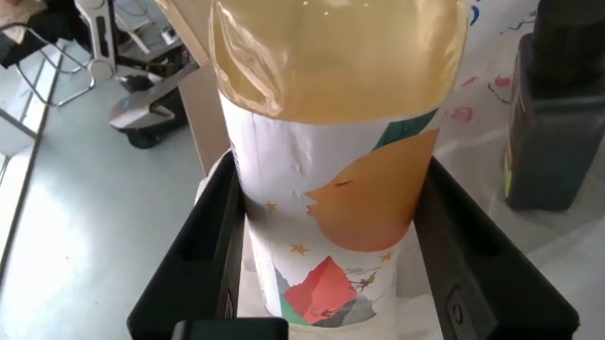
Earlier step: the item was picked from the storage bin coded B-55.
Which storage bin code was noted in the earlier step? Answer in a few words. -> Bin B-55
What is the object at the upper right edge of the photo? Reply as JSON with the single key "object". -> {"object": "dark bottle"}
Kindly provide the distance between the small dark bottle @ (x=560, y=113) and the surface at (x=174, y=197). Measure in cm. -> Best guess: 149.4 centimetres.
I want to know how far the surface at (x=381, y=302) is from the camera. Measure in cm. -> I'd say 14.4 centimetres.
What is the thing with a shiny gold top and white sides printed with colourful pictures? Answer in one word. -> Package
How much farther into the scene does the small dark bottle @ (x=560, y=113) lie than the surface at (x=250, y=214)? Measure in cm. -> Looks like 3.8 centimetres.
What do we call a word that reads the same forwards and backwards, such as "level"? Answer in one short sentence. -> Such a word is called a palindrome.
For this image, determine the depth of the surface at (x=174, y=197). Measure in cm. -> The surface at (x=174, y=197) sits about 147.5 centimetres away.
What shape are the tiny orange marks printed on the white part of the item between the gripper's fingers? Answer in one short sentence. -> The tiny orange marks are shaped like stars.
